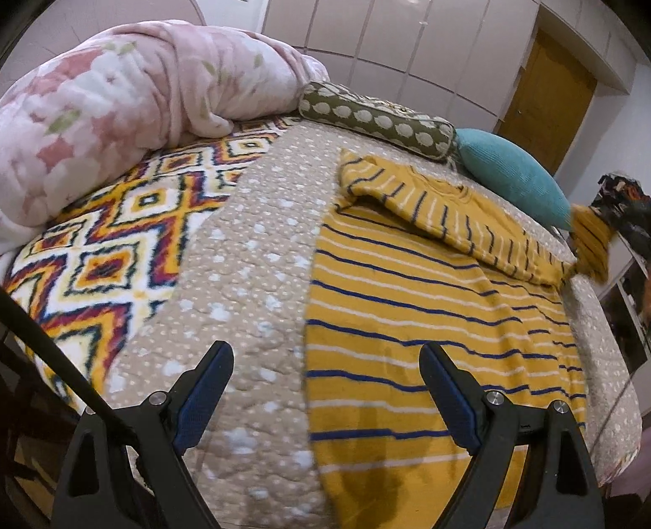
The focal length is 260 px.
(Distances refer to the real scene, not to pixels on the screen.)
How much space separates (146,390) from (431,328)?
0.760 ft

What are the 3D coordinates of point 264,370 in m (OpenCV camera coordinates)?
(-0.042, 0.072, 0.162)

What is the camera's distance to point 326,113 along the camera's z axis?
22.51 inches

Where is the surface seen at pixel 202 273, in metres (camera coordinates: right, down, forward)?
(-0.109, 0.008, 0.211)

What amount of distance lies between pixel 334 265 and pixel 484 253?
20.6 centimetres

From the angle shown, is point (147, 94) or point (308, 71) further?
point (308, 71)

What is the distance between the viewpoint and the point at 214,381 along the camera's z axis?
0.087m

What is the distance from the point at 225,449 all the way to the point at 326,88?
0.704m

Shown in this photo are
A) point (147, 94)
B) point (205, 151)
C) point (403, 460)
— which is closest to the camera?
point (403, 460)

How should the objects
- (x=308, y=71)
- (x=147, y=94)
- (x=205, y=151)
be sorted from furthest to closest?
(x=308, y=71), (x=205, y=151), (x=147, y=94)

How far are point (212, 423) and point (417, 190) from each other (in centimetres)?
40.8

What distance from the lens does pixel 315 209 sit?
0.321 m

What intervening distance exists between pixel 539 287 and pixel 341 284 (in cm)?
33.4

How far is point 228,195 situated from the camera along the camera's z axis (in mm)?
310

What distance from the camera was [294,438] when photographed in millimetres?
131

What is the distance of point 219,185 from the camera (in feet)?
1.031

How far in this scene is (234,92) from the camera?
1.290ft

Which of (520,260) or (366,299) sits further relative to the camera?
(520,260)

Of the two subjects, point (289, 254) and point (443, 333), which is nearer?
point (443, 333)

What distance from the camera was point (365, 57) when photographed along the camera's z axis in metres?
1.560

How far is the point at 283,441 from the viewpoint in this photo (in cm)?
12.8

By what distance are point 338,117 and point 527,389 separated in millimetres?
652

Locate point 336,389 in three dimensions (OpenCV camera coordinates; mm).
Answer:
(7, 80, 153)
